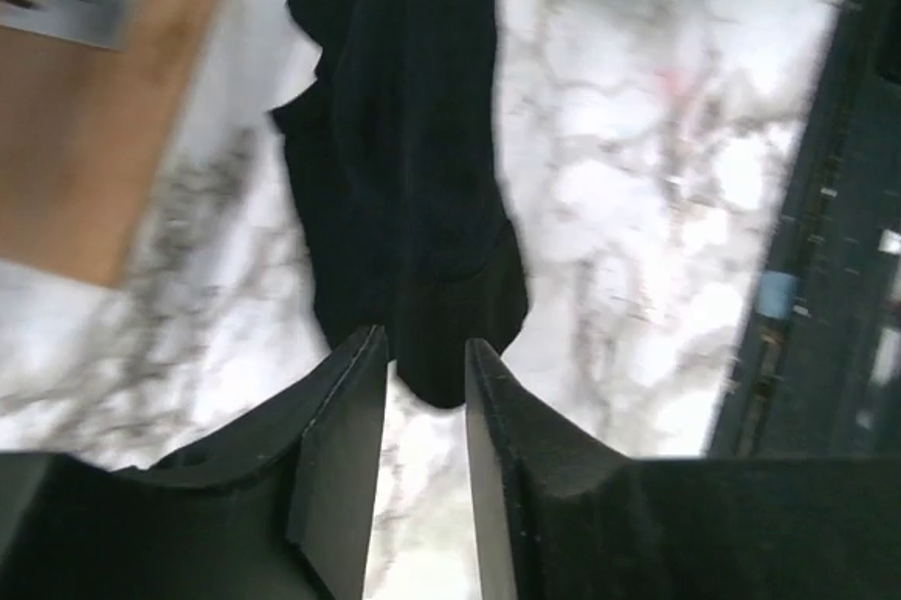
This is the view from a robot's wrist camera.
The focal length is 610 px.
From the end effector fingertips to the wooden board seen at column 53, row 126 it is 0.425 m.
